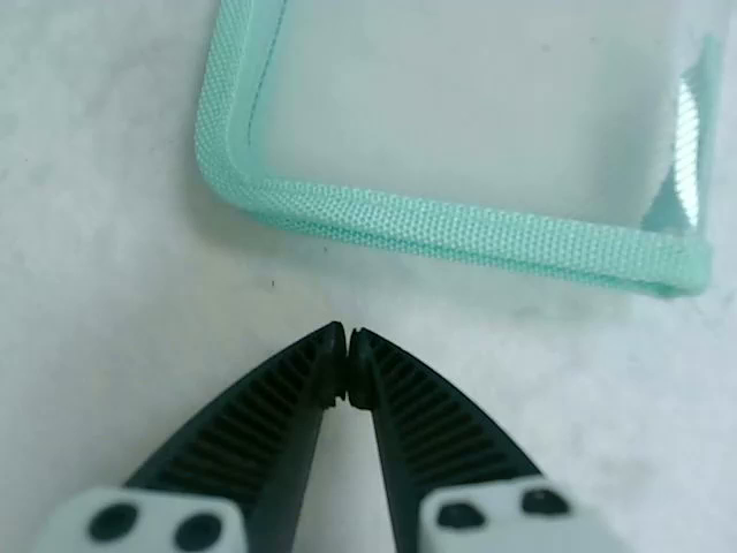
1. For this image, determine the depth of the point at (x=232, y=69). I need it in metres. Use a full sentence.
The picture puts the point at (x=232, y=69) at a depth of 0.156m.
2. i need the depth for the point at (x=719, y=512)
I need it in metres. Use a full sentence.
The distance from the camera to the point at (x=719, y=512) is 0.138m.
3. I want to know how far the point at (x=455, y=474) is from the camera. I need it in metres. Use a full sentence.
The camera sees the point at (x=455, y=474) at a depth of 0.087m.
4. please estimate depth for the point at (x=200, y=237)
I need it in metres. Use a full sentence.
In camera coordinates, the point at (x=200, y=237) has a depth of 0.161m.
5. Could you check if the point at (x=465, y=406) is closer to the camera than 0.2m?
Yes.
6. Judging from the image, how far is the point at (x=465, y=406) from the point at (x=232, y=69)? I need it in metres. Use a full sentence.
The 3D distance between the point at (x=465, y=406) and the point at (x=232, y=69) comes to 0.117m.
